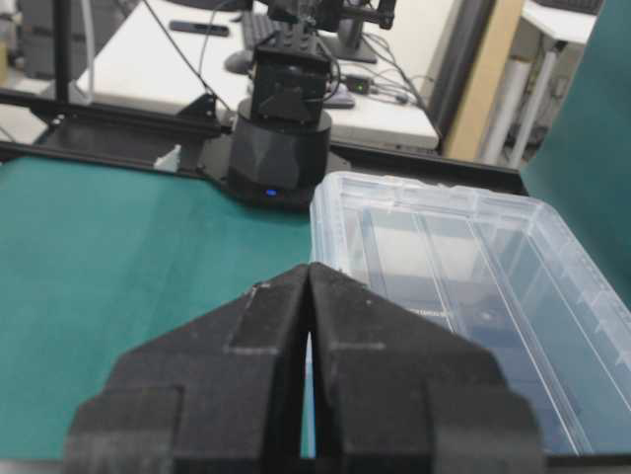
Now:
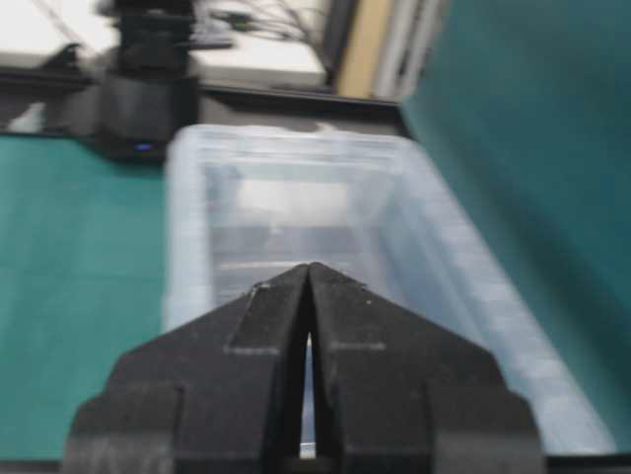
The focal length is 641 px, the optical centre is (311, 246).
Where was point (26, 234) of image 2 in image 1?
[163, 264]
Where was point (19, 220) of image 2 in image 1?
[157, 250]
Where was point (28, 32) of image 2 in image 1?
[170, 82]
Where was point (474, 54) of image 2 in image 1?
[605, 127]
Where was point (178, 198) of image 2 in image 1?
[327, 238]
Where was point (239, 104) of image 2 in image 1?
[360, 160]
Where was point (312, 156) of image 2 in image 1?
[449, 211]
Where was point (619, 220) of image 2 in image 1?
out of view
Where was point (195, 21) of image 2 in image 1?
[335, 79]
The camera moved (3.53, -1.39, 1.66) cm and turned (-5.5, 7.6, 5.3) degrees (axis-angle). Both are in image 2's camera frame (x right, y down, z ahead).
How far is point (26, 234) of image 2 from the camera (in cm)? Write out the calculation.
Match in image 1: (163, 264)
Lens distortion: small
Corrected for the turn = (163, 264) rotated by (5.5, -7.6, -5.3) degrees = (69, 220)
Shift in x = 69 - 26 = 43 px
Pixels from centre = 69 - 311 = -242 px
Depth = (focal length * move right - pixels from centre * move ahead) / shift = (641 * 3.53 - (-242) * 1.66) / 43 = (2262.73 - (-401.72)) / 43 = 2664.45 / 43 = 62.0 cm
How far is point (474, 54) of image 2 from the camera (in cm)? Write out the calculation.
Match in image 1: (605, 127)
Lens distortion: small
Corrected for the turn = (605, 127) rotated by (5.5, -7.6, -5.3) degrees = (499, 47)
Shift in x = 499 - 474 = 25 px
Pixels from centre = 499 - 311 = 188 px
Depth = (focal length * move right - pixels from centre * move ahead) / shift = (641 * 3.53 - 188 * 1.66) / 25 = (2262.73 - 312.08) / 25 = 1950.65 / 25 = 78.0 cm
